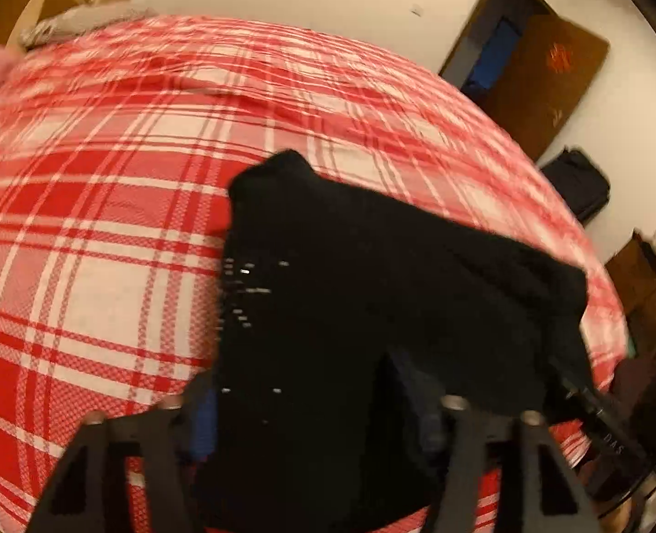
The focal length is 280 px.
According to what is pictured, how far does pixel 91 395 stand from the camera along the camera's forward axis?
0.252ft

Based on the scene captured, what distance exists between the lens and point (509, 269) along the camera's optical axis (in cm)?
20.5

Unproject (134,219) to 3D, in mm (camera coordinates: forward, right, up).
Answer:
(133, -111, 28)

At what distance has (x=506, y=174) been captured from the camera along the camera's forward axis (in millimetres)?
445

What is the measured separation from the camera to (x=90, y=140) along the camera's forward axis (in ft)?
0.514

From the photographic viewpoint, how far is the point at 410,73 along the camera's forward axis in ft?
2.794

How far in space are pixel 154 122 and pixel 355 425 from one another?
10.74 inches

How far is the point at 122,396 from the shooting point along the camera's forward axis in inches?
3.29

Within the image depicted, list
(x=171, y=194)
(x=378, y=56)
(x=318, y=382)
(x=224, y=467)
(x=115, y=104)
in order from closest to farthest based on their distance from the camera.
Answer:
(x=224, y=467) → (x=318, y=382) → (x=171, y=194) → (x=115, y=104) → (x=378, y=56)

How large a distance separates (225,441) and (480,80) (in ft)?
15.823

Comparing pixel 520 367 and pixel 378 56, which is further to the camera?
pixel 378 56

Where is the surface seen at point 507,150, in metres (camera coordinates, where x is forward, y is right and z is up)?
(0.617, 0.502, 0.325)

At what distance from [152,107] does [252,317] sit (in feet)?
0.824

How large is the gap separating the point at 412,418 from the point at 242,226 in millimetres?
111

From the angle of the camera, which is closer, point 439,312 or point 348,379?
point 348,379

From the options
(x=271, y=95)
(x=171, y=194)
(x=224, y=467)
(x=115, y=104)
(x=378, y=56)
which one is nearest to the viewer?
(x=224, y=467)

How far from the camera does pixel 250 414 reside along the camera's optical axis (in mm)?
88

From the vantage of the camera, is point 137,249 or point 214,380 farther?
point 137,249

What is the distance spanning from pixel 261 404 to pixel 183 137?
0.680 feet

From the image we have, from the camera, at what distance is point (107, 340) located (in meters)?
0.093

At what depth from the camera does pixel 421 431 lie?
0.220 ft

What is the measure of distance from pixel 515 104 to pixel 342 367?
316.0 cm

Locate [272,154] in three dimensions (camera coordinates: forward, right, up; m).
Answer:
(0.213, -0.044, 0.092)
